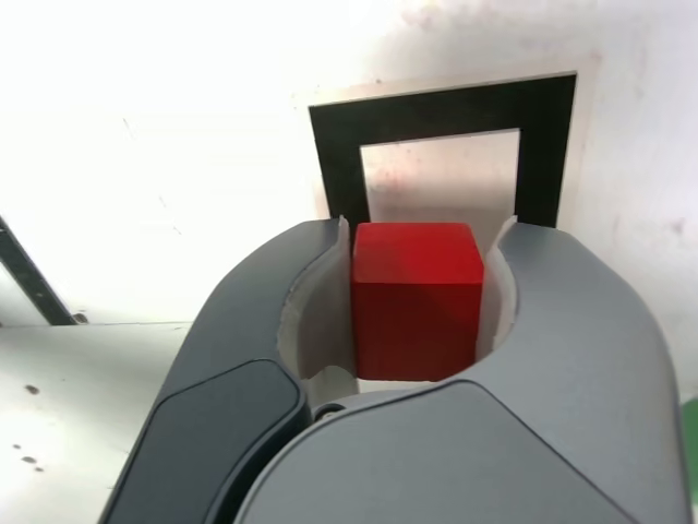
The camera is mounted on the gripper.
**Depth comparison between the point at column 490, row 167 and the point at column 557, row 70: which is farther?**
point at column 490, row 167

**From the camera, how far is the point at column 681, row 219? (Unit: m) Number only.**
0.174

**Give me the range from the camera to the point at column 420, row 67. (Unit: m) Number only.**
0.152

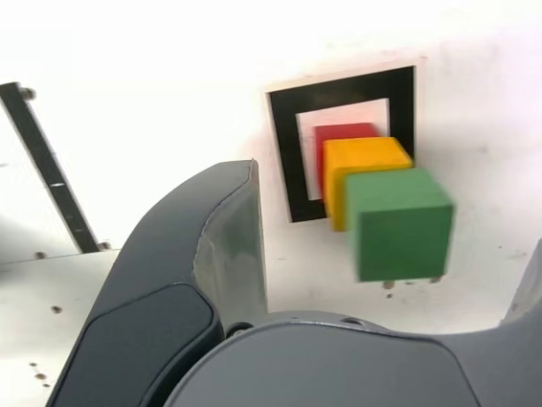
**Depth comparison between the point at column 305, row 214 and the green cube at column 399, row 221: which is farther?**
point at column 305, row 214

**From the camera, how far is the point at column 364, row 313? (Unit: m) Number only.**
0.353

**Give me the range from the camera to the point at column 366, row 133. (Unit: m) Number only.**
0.260

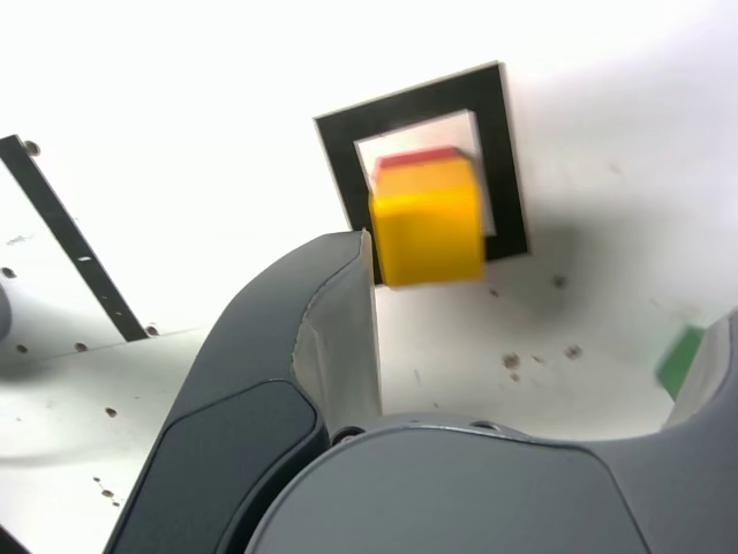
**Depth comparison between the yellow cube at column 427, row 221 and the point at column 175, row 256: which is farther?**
point at column 175, row 256

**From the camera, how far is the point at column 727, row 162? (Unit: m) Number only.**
0.226

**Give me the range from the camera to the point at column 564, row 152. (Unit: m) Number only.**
0.232

